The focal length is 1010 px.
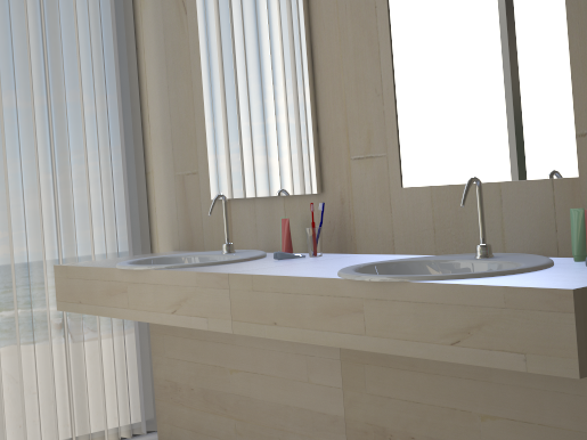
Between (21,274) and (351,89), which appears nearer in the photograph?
(351,89)

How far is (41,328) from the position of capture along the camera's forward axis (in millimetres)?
3959

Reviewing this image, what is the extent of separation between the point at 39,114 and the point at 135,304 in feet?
3.33

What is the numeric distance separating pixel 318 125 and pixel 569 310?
155cm

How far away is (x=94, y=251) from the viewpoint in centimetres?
405

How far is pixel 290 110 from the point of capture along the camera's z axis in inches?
137

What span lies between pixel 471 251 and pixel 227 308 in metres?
0.72

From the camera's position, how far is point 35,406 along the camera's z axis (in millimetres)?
3907

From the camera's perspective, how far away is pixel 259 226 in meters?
3.71

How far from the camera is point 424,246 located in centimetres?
304

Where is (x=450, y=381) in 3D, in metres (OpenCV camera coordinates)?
(0.44, 0.45, 2.82)

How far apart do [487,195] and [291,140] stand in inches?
34.4

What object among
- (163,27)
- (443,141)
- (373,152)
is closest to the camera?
(443,141)

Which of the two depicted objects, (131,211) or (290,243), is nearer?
(290,243)

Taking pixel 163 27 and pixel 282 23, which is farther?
pixel 163 27

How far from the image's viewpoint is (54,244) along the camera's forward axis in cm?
397

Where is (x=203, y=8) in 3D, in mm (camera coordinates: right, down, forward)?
(-346, -812, 3843)

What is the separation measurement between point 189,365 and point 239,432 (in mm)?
378

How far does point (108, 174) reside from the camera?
4.12 meters

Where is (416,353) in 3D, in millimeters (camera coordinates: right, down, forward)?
(284, 308, 2344)

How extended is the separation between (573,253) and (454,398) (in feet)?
1.87

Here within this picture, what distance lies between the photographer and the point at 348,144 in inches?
129

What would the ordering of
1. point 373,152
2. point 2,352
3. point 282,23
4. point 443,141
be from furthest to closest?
1. point 2,352
2. point 282,23
3. point 373,152
4. point 443,141
